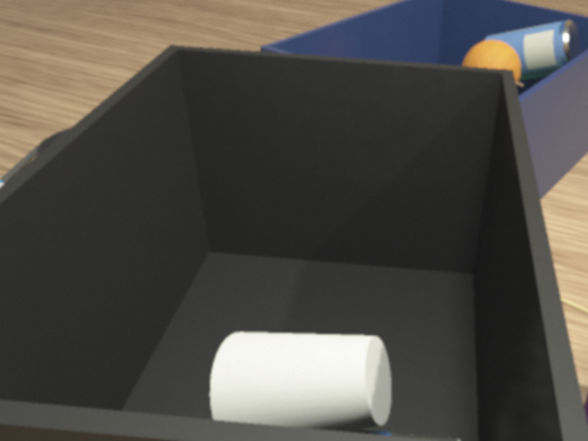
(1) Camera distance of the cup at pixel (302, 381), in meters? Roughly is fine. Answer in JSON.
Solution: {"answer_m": 0.35}
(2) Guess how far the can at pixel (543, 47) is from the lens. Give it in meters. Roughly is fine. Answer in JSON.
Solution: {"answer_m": 0.78}
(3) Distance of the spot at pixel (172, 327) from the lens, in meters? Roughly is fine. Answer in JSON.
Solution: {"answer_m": 0.59}
